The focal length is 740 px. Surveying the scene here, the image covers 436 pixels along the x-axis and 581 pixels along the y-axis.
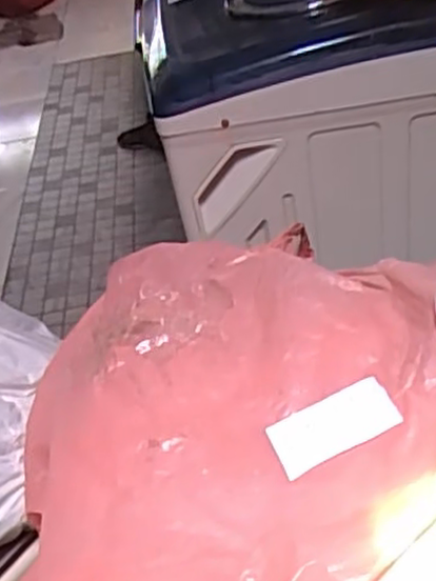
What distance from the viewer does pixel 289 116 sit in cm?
91.3

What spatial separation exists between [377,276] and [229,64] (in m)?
0.35

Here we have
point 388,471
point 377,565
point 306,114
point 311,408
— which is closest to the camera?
point 377,565

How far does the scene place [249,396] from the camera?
0.66m

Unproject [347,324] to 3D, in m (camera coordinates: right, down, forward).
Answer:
(0.122, 0.032, 0.691)

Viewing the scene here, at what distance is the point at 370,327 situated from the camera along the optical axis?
0.69 metres

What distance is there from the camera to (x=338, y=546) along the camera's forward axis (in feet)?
1.65

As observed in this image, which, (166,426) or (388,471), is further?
(166,426)

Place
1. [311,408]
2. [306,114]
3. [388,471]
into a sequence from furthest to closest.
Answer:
[306,114], [311,408], [388,471]

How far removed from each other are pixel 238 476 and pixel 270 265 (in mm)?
253

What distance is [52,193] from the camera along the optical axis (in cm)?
284.9

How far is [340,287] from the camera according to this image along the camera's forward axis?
0.73 m

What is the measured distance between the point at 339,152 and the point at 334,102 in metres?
0.07

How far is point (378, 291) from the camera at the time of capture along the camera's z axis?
0.72m

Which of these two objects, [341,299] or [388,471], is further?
[341,299]

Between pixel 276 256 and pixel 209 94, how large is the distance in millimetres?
247

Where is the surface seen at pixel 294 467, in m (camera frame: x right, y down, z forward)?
(0.063, 0.145, 0.597)

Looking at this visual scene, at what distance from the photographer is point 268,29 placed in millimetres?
968

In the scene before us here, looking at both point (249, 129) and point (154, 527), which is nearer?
point (154, 527)

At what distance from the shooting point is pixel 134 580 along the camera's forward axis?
536 mm

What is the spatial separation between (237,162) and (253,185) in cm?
4.1

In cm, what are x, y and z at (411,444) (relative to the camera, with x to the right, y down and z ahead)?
(15.2, 12.1, 56.7)

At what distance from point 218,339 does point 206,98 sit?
33.3 cm
